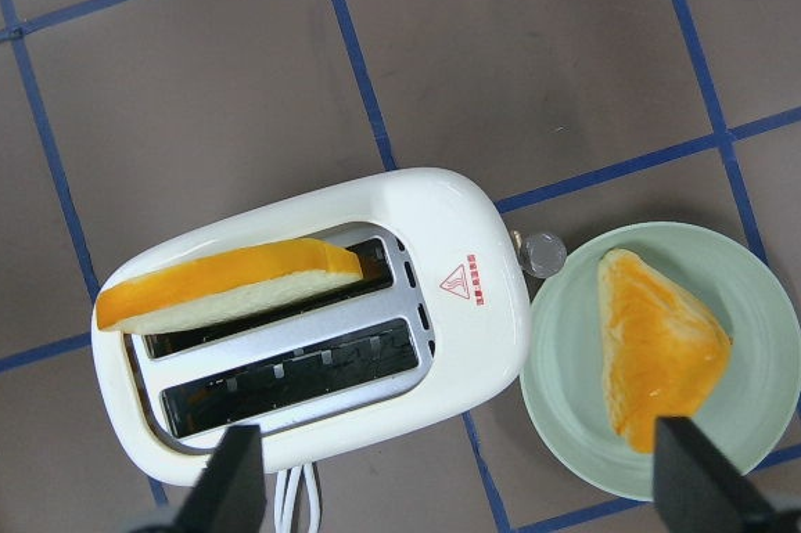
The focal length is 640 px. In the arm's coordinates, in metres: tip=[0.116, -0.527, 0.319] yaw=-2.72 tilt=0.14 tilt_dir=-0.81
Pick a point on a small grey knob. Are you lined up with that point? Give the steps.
Small grey knob: pixel (539, 249)
Where the gripper would land: (447, 332)
Offset right in the picture ≈ 0.049 m
Offset up in the picture ≈ 0.039 m
Picture right, in the arm's axes = (cos(yaw), sin(yaw)) = (cos(-2.72), sin(-2.72)) = (-0.912, -0.409)
Picture up, in the arm's axes = (-sin(yaw), cos(yaw)) = (0.409, -0.912)
Move = offset right × picture right + offset up × picture up = 0.049 × (-0.912, -0.409) + 0.039 × (0.409, -0.912) = (-0.029, -0.056) m
Target = tip + move = (0.116, -0.527) + (-0.029, -0.056) = (0.087, -0.583) m
Length of the move = √((-0.029)² + (-0.056)²) = 0.063 m
Lined up (within 0.02 m)? 0.063 ≥ 0.02, so no
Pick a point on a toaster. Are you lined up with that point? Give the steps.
Toaster: pixel (365, 363)
Where the gripper would land: (447, 332)
Offset right in the picture ≈ -0.042 m
Offset up in the picture ≈ -0.018 m
Picture right, in the arm's axes = (cos(yaw), sin(yaw)) = (cos(-2.72), sin(-2.72)) = (-0.912, -0.409)
Picture up, in the arm's axes = (-sin(yaw), cos(yaw)) = (0.409, -0.912)
Move = offset right × picture right + offset up × picture up = -0.042 × (-0.912, -0.409) + (-0.018) × (0.409, -0.912) = (0.031, 0.034) m
Target = tip + move = (0.116, -0.527) + (0.031, 0.034) = (0.147, -0.493) m
Length of the move = √(0.031² + 0.034²) = 0.046 m
Lined up (within 0.02 m)? 0.046 ≥ 0.02, so no
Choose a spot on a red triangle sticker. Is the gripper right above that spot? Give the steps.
Red triangle sticker: pixel (456, 284)
Where the gripper would land: (447, 332)
Offset right in the picture ≈ 0.005 m
Offset up in the picture ≈ 0.023 m
Picture right, in the arm's axes = (cos(yaw), sin(yaw)) = (cos(-2.72), sin(-2.72)) = (-0.912, -0.409)
Picture up, in the arm's axes = (-sin(yaw), cos(yaw)) = (0.409, -0.912)
Move = offset right × picture right + offset up × picture up = 0.005 × (-0.912, -0.409) + 0.023 × (0.409, -0.912) = (0.005, -0.023) m
Target = tip + move = (0.116, -0.527) + (0.005, -0.023) = (0.121, -0.550) m
Length of the move = √(0.005² + (-0.023)²) = 0.024 m
Lined up (within 0.02 m)? 0.024 ≥ 0.02, so no
